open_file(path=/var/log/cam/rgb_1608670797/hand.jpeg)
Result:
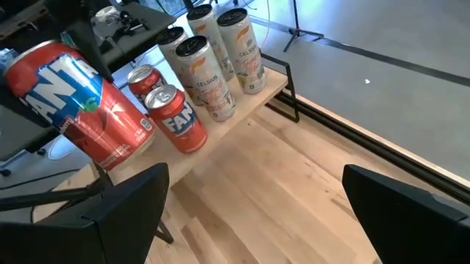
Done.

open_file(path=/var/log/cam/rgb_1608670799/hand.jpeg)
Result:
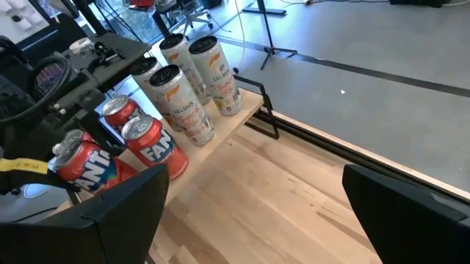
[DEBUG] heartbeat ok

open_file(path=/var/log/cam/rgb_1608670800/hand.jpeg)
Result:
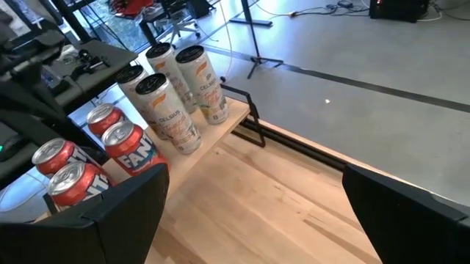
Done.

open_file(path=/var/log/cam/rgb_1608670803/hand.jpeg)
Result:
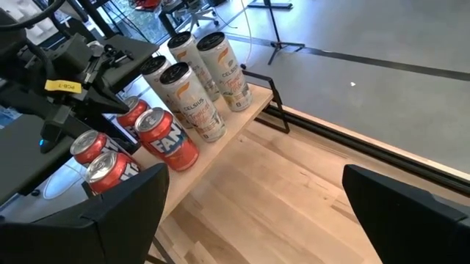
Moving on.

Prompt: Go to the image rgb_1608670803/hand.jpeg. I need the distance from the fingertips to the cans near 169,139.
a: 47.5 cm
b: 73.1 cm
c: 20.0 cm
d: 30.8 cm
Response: d: 30.8 cm

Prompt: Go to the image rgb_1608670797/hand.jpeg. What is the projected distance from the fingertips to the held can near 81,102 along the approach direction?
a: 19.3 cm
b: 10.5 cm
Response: b: 10.5 cm

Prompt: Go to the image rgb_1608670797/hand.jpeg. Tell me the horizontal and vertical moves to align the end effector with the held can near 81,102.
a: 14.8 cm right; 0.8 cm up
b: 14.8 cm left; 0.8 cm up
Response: b: 14.8 cm left; 0.8 cm up

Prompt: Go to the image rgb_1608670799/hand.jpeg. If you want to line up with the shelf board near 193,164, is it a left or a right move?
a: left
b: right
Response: a: left

